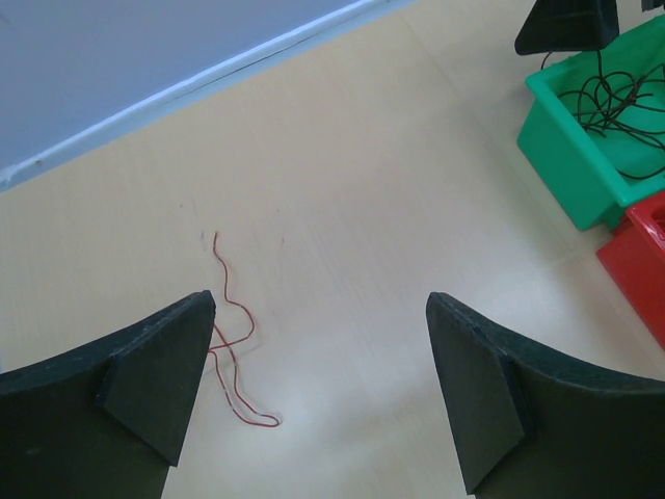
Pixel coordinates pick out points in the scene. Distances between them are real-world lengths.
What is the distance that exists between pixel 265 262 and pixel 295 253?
1.12 inches

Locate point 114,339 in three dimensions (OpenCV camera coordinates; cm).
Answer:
(-5.4, 2.0, 9.8)

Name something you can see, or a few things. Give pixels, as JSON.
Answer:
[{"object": "single red cable", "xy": [234, 343]}]

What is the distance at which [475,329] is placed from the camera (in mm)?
105

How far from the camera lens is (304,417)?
32.0cm

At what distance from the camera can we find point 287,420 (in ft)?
1.052

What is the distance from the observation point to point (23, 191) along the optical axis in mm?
431

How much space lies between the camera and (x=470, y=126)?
0.384m

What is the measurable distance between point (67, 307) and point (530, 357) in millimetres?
417

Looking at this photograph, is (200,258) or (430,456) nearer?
(430,456)

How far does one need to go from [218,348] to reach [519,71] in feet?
1.264

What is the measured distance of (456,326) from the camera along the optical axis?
117mm

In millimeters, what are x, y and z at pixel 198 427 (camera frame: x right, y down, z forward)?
(-111, 140, 328)

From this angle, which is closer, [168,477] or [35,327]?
[168,477]

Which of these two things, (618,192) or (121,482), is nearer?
(121,482)

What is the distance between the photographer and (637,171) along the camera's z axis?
34.5 centimetres

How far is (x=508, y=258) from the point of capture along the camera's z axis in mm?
339

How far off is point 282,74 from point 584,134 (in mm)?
298
